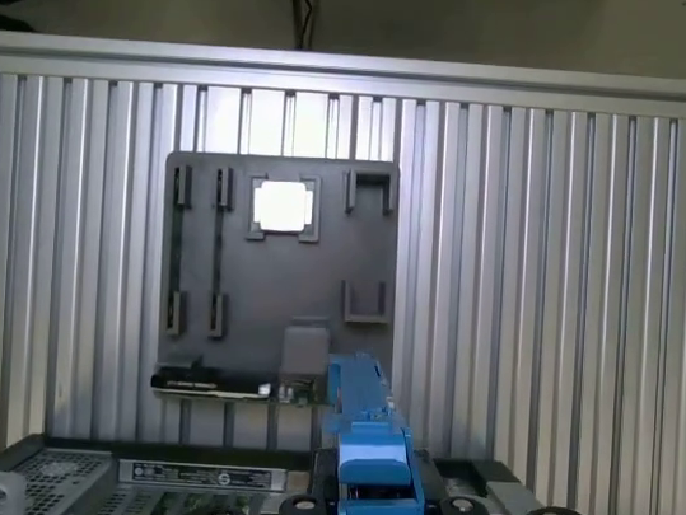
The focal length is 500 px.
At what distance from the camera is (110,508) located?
0.358 m

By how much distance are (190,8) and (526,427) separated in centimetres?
129.7

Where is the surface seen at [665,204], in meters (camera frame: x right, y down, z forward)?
(0.301, -0.050, 0.473)

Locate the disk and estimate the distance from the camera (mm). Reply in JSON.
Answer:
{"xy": [372, 462], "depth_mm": 121}

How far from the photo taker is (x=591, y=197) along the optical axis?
0.469 metres

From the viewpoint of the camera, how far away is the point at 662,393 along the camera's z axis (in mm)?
466

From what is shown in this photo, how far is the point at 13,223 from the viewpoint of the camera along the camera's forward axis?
43.8 centimetres

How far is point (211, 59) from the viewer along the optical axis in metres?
0.447

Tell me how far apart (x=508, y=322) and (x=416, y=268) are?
3.81 inches

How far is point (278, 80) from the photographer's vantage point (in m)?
0.451

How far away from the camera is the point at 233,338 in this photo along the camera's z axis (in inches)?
17.02

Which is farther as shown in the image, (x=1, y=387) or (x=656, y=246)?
(x=656, y=246)

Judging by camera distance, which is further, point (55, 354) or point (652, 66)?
point (652, 66)

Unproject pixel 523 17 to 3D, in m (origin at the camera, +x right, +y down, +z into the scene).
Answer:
(0.486, -0.648, 1.367)

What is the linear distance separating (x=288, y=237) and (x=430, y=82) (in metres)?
0.198

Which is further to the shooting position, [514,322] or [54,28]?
[54,28]

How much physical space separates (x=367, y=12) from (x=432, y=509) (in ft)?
4.623

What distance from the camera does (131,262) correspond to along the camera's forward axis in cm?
43.6
